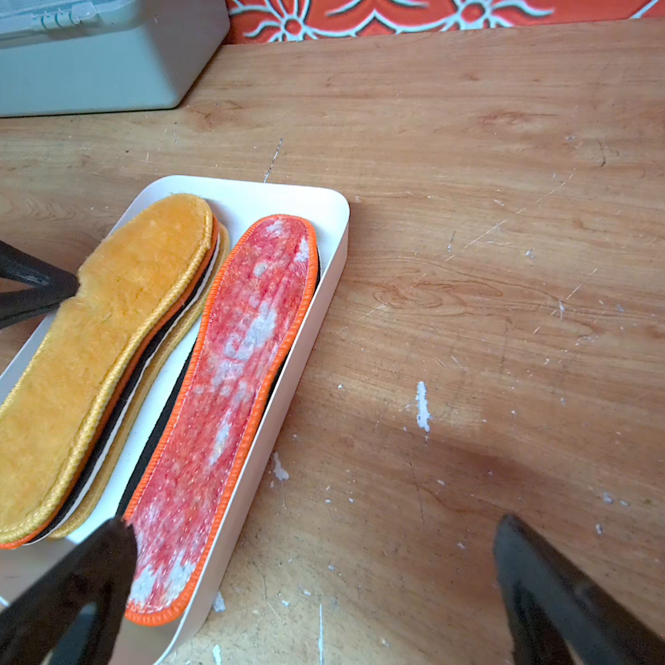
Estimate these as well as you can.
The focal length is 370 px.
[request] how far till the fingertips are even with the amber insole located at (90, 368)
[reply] 13.8 cm.
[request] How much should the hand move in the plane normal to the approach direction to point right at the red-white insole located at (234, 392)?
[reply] Left by 4.6 cm, down by 4.2 cm.
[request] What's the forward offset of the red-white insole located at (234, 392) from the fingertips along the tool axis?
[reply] 11.4 cm.
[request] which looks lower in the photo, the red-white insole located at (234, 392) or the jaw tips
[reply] The jaw tips.
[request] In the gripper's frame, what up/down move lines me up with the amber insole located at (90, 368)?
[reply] Down by 4.2 cm.
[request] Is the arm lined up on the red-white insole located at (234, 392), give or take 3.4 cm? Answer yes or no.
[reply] No.
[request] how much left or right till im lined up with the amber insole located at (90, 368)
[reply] Left by 14.3 cm.
